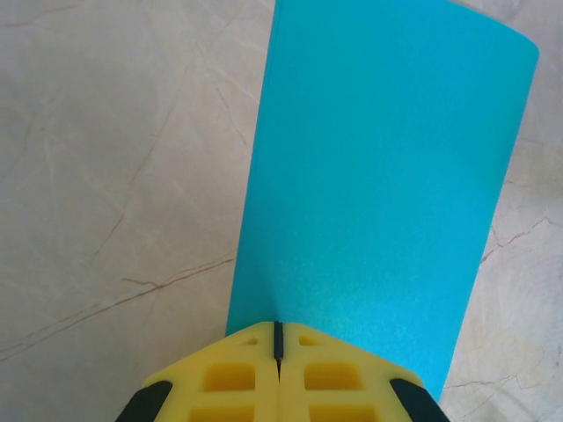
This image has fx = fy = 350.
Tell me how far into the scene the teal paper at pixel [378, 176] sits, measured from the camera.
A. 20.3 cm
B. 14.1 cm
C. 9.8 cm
C
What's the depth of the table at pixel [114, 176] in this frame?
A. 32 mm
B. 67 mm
B
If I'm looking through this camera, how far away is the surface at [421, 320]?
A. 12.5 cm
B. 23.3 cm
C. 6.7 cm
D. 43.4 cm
A
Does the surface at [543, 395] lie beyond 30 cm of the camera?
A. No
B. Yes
A
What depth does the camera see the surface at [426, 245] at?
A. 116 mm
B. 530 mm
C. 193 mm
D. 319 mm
A
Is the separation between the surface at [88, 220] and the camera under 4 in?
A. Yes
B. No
A
